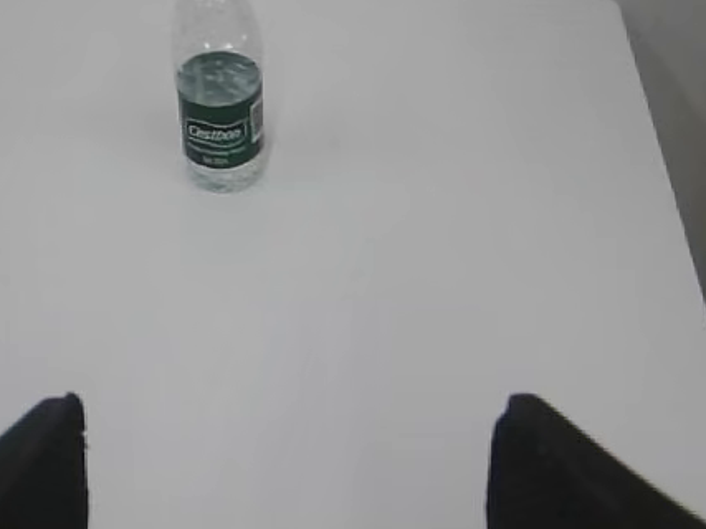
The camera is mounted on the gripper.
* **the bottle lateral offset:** left 3.2 cm
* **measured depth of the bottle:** 50.1 cm
